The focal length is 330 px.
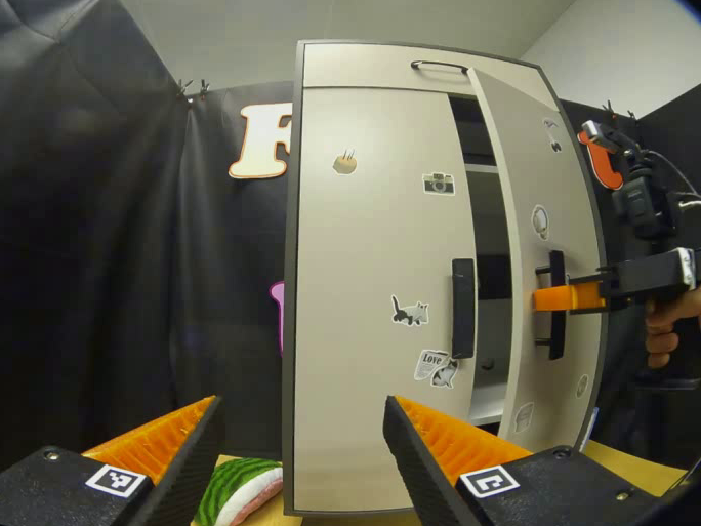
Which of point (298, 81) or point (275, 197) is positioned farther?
point (275, 197)

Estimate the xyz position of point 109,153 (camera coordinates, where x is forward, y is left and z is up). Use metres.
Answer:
(0.497, 0.482, 0.256)

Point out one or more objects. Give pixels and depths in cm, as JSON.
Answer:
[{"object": "watermelon-slice toy", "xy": [237, 489], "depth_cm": 46.3}, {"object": "beige double-door shoe cabinet", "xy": [369, 292], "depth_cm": 42.3}]

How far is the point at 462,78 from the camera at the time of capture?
496mm

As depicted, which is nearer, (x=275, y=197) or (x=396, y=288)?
(x=396, y=288)

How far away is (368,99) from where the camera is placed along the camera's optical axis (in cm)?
47.3

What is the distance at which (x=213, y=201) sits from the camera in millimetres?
875

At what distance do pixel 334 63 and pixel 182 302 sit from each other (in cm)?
78.5

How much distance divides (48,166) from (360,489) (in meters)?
0.75

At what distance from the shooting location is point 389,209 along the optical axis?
0.44m

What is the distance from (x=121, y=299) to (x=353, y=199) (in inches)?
21.97

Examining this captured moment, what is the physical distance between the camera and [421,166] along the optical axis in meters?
0.45

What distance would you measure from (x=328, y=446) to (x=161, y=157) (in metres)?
0.88

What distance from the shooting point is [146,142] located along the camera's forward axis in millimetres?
653

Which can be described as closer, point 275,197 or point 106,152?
point 106,152

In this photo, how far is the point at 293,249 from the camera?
0.42m

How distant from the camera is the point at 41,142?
0.29 meters

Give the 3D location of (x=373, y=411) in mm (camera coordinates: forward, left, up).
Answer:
(405, -37, -229)
